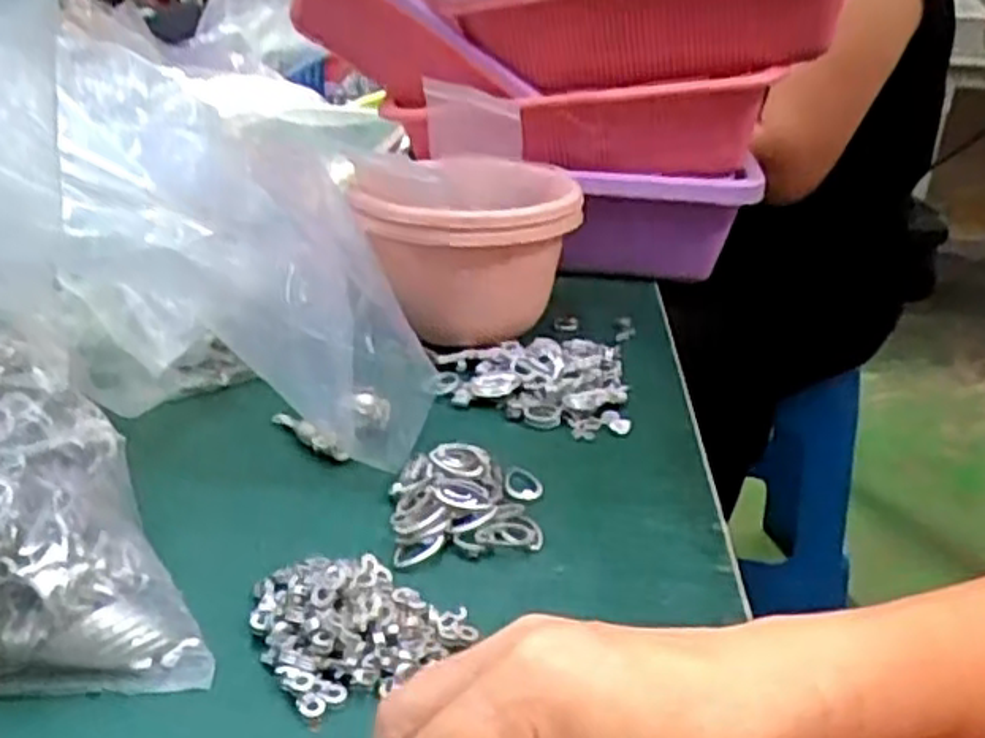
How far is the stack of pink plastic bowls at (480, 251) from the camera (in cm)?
61.9
